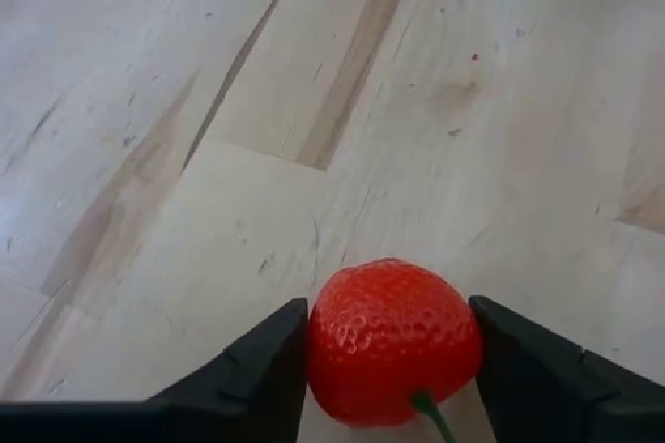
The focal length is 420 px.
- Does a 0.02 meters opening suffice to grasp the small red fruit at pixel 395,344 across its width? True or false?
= False.
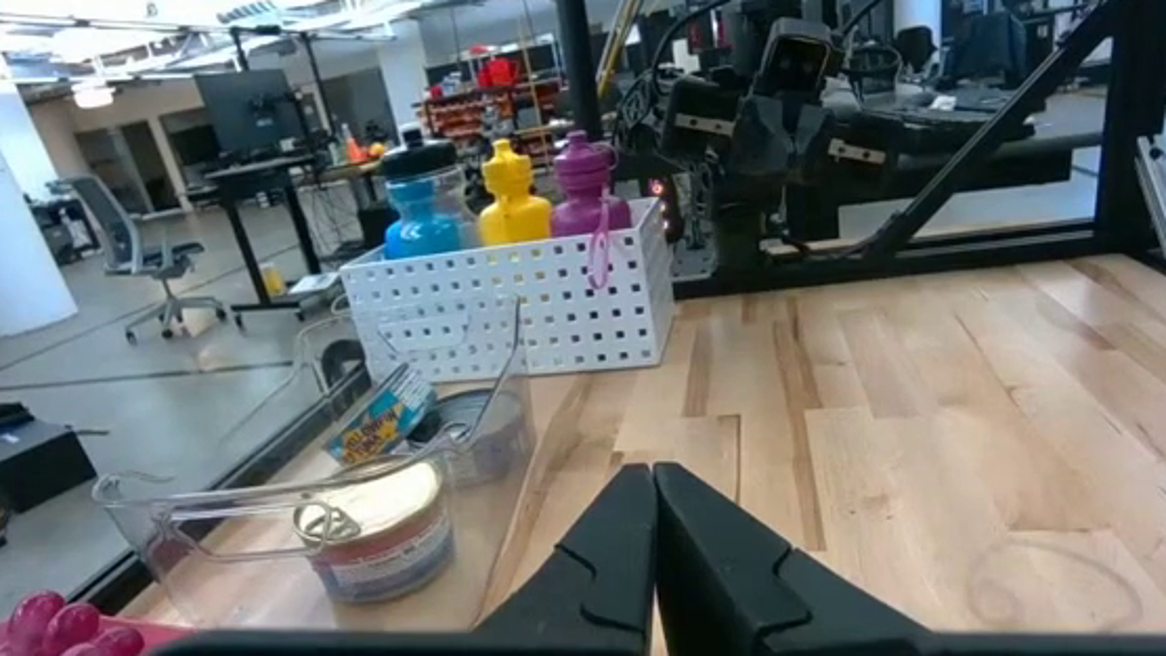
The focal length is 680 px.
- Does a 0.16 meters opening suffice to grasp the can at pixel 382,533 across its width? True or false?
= True.
